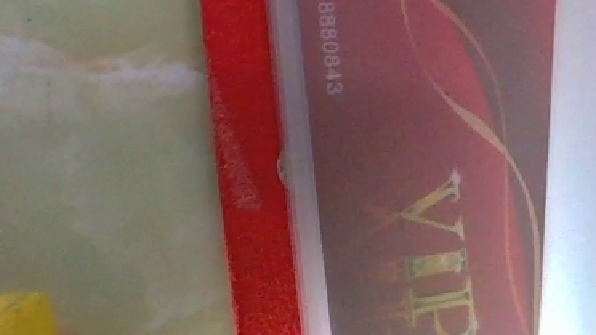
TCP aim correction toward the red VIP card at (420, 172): 0.013 meters right / 0.007 meters up
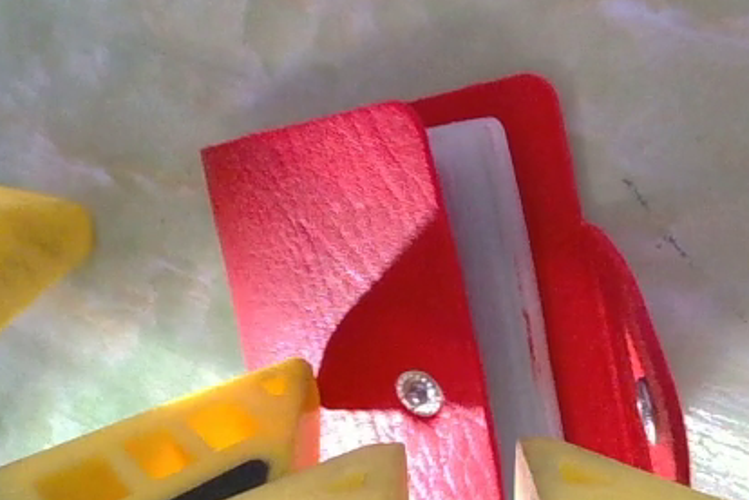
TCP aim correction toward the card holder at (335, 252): 0.023 meters left / 0.006 meters up
